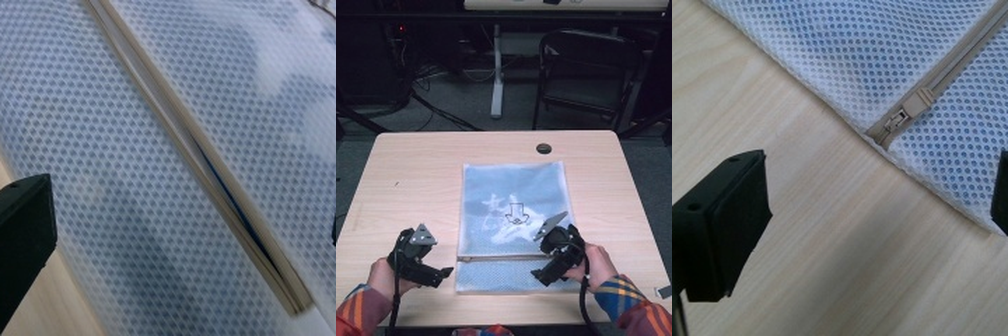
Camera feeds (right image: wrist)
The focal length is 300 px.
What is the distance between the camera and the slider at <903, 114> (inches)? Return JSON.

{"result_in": 6.4}

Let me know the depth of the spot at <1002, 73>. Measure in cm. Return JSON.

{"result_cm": 16.7}

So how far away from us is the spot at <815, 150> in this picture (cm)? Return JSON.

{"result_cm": 17.1}

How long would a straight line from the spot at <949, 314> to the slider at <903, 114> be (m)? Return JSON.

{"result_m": 0.104}

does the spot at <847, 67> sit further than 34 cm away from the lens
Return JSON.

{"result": false}

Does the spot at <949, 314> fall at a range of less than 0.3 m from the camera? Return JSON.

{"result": true}

